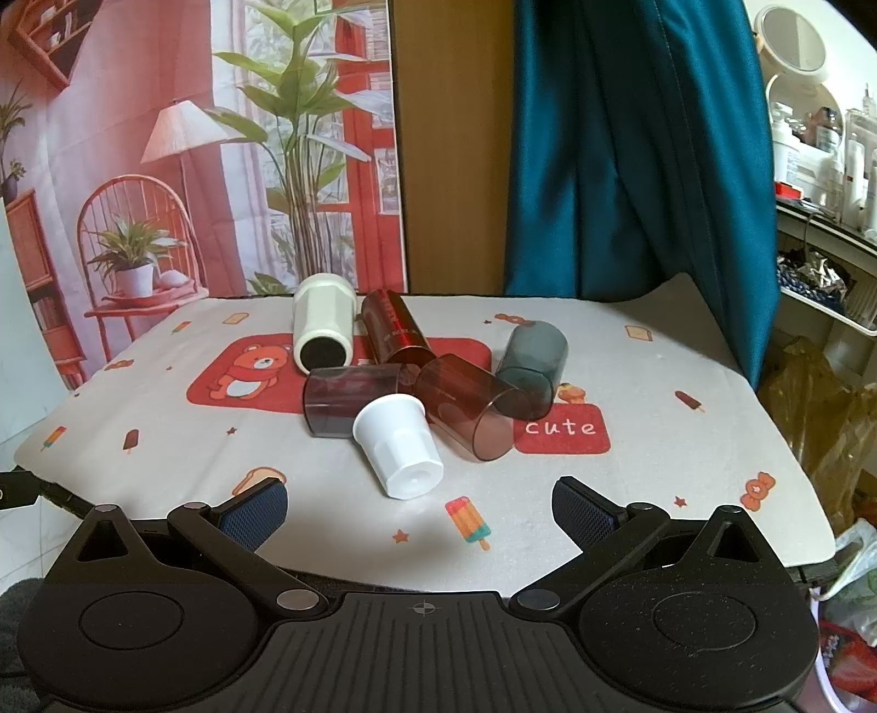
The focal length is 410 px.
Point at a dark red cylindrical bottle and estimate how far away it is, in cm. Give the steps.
Pixel: (397, 340)
Opposite edges: (370, 344), (413, 319)
Apparent size = sqrt((413 - 370)**2 + (344 - 319)**2) = 50 px
Real size ~ 5.7 cm
Depth = focal length * real size / apparent size = 410 * 5.7 / 50 = 46.7 cm
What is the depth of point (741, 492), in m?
0.284
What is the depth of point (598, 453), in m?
0.351
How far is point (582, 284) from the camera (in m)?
0.637
